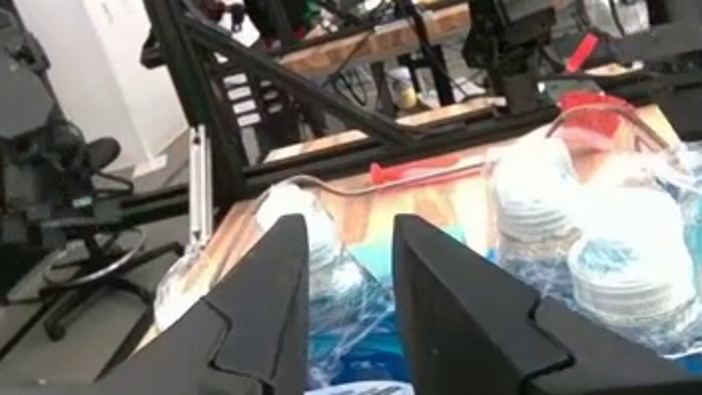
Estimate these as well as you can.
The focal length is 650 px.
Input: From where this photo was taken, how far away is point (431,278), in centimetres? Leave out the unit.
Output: 8.7
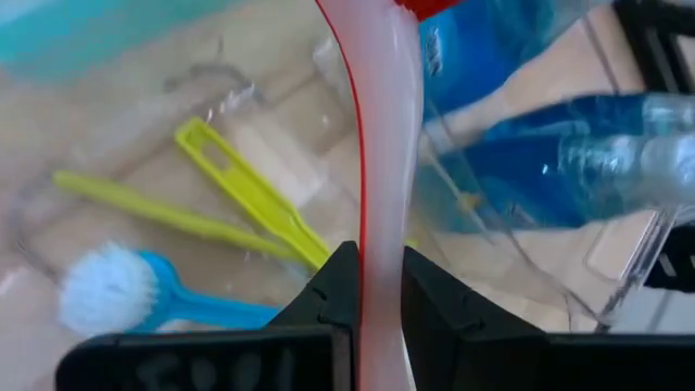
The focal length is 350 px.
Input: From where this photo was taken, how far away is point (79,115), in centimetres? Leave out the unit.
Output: 18.0
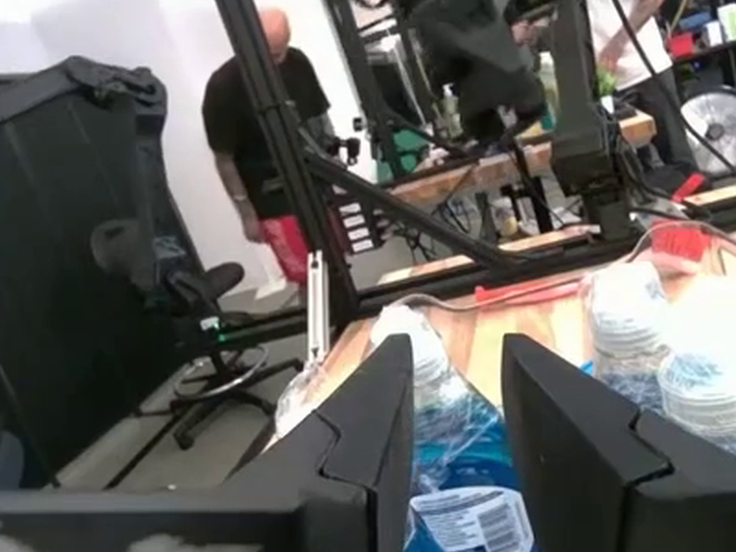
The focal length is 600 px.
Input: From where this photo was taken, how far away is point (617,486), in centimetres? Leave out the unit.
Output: 6.1
